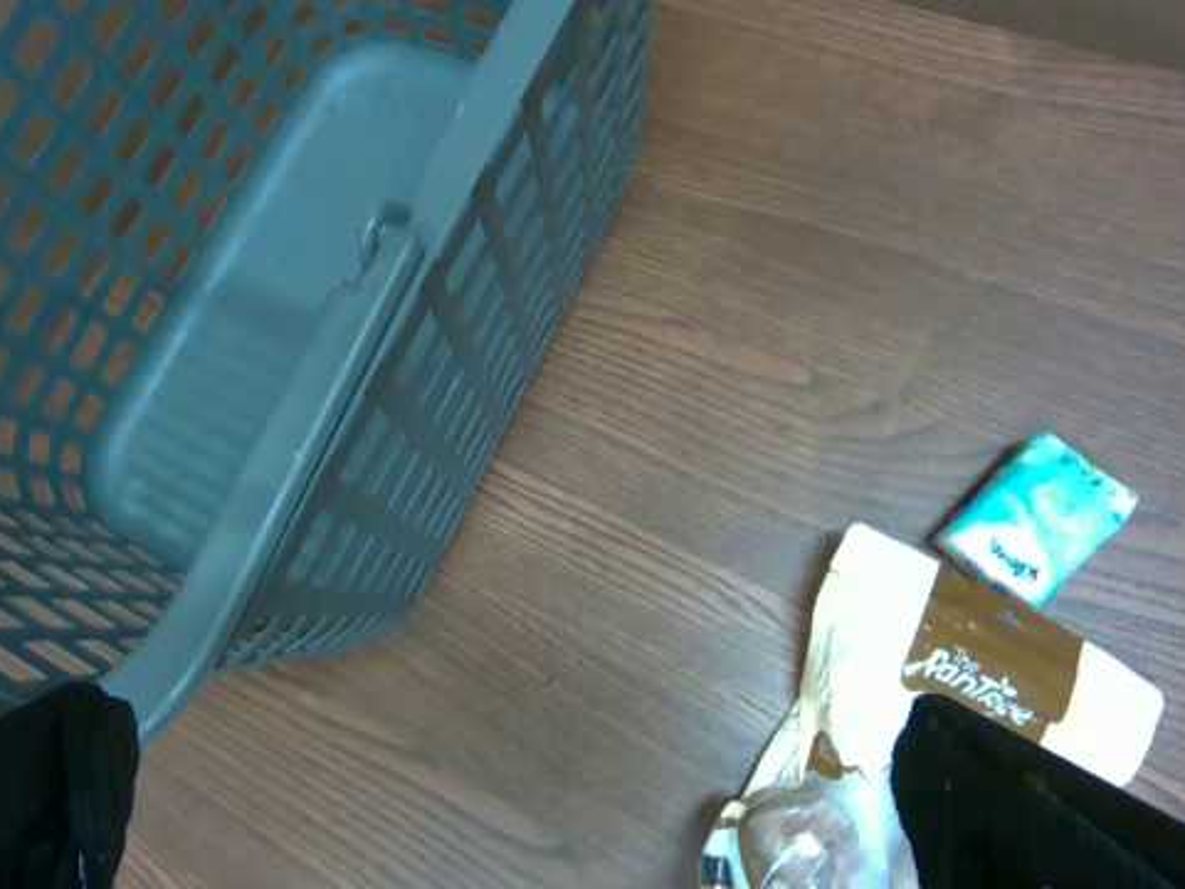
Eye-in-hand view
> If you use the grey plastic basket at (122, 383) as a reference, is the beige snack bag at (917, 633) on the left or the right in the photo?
right
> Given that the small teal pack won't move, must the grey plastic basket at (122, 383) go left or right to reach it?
right
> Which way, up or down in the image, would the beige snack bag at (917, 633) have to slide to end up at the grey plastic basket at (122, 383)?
up
